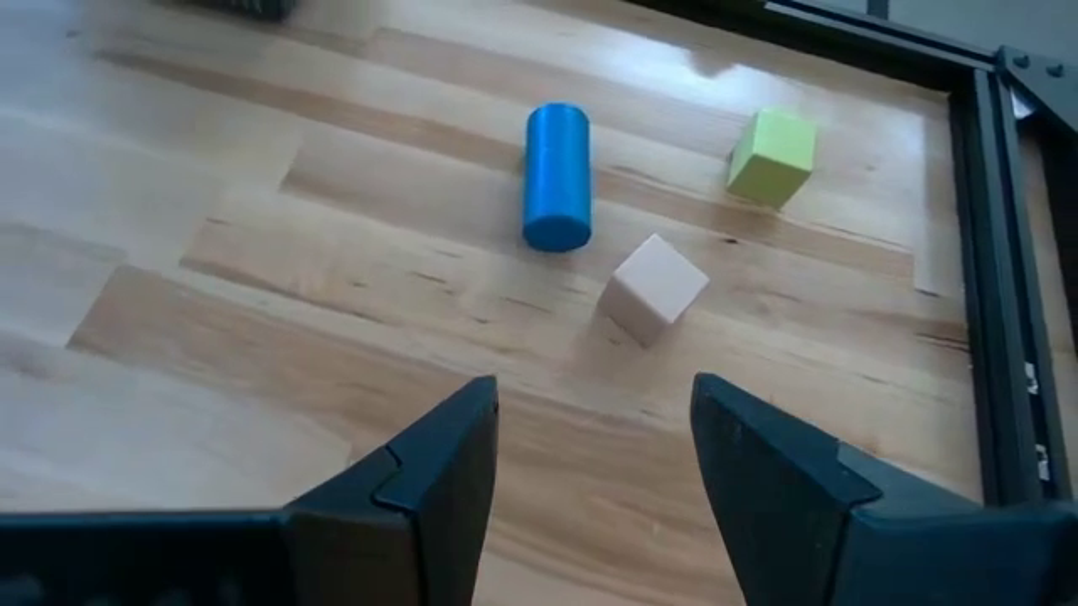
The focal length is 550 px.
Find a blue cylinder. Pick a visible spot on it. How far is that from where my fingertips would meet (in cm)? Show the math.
Where the fingertips would meet: pixel (604, 397), depth ~ 10.9 cm
Blue cylinder: pixel (560, 145), depth ~ 24.2 cm
Forward = object depth - fingertip depth = 24.2 - 10.9 = 13.3 cm
Right of the fingertips ~ -0.7 cm
Down from the fingertips ~ -8.9 cm
Distance = sqrt(forward**2 + right**2 + down**2) = sqrt(13.3**2 + (-0.7)**2 + (-8.9)**2) = 16.0 cm
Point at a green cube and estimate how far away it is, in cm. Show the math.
Pixel: (777, 148)
Edge pixels: (758, 202), (788, 115)
Size in the image = sqrt((788 - 758)**2 + (202 - 115)**2) = 92 px
Real size ~ 4.3 cm
Distance from the camera = focal length * real size / size in the image = 550 * 4.3 / 92 = 25.7 cm
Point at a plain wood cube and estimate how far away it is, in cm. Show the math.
Pixel: (657, 283)
Edge pixels: (620, 324), (680, 255)
Size in the image = sqrt((680 - 620)**2 + (324 - 255)**2) = 91 px
Real size ~ 3.8 cm
Distance from the camera = focal length * real size / size in the image = 550 * 3.8 / 91 = 23.0 cm
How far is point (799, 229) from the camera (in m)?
0.275
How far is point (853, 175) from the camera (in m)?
0.293
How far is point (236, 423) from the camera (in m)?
0.207
